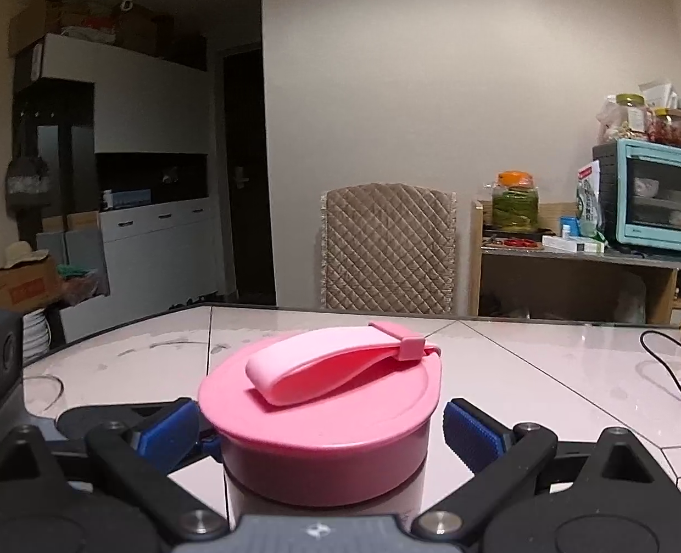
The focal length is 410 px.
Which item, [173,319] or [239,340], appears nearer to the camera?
[239,340]

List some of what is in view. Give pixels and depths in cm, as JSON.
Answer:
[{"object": "teal toaster oven", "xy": [664, 206], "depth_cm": 86.7}, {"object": "folded carry strap", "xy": [302, 356], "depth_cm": 12.4}]

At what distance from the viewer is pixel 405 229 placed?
1.22 m

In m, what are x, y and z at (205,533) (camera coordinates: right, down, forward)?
(-0.019, 0.037, 0.048)

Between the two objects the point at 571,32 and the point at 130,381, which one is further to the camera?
the point at 571,32

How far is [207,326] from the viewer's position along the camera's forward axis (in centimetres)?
60.8

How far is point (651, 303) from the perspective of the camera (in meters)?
0.90

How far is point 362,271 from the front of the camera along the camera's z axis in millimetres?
1258

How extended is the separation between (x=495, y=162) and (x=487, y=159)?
26 millimetres

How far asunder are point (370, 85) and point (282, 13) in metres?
0.47

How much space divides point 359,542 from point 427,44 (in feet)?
4.75

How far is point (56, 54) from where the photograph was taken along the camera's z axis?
153.6 centimetres

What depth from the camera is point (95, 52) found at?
179.3 centimetres

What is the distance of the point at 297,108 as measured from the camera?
138.1 cm

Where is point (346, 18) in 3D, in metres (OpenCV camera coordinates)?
(0.032, -0.926, 1.253)

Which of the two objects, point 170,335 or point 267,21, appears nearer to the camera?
point 170,335

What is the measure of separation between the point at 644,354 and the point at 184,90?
3038mm

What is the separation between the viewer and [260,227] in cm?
312.8
